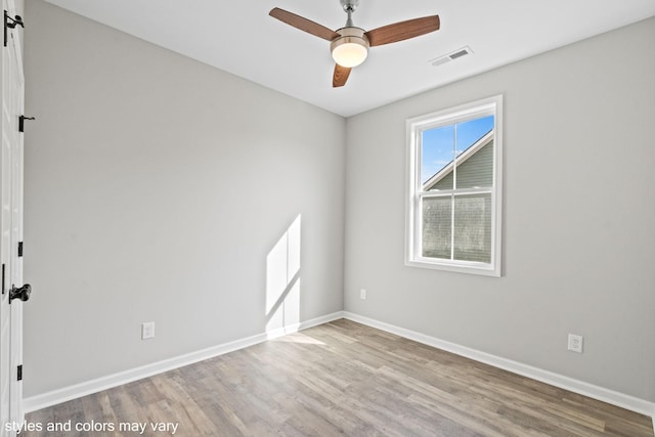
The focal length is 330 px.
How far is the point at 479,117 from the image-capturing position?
332 cm

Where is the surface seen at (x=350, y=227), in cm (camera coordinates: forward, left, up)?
(443, -31, -12)

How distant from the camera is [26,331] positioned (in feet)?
7.20

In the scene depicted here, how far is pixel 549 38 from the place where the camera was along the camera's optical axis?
2.59 m

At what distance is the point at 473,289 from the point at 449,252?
464mm

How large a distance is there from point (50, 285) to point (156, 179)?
3.42ft

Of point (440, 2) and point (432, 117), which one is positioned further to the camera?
point (432, 117)

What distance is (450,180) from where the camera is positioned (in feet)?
11.6

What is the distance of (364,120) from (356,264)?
1886 mm

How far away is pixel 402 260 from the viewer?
3838 millimetres

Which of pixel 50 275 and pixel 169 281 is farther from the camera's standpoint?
pixel 169 281

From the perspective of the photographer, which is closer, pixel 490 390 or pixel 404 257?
pixel 490 390

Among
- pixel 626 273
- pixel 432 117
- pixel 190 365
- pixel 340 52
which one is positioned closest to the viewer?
pixel 340 52

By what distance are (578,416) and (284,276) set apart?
278 centimetres

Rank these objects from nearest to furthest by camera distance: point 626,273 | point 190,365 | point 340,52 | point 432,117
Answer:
point 340,52, point 626,273, point 190,365, point 432,117

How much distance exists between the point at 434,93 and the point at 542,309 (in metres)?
2.35

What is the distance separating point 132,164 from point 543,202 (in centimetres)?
341

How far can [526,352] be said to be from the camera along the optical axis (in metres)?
2.86

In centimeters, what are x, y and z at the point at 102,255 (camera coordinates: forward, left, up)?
(251, 171, -28)

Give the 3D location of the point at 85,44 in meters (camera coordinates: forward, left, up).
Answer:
(2.43, 1.78, 1.28)

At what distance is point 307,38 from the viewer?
2.65 metres

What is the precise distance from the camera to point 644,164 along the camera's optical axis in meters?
2.35

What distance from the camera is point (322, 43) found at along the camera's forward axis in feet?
8.89
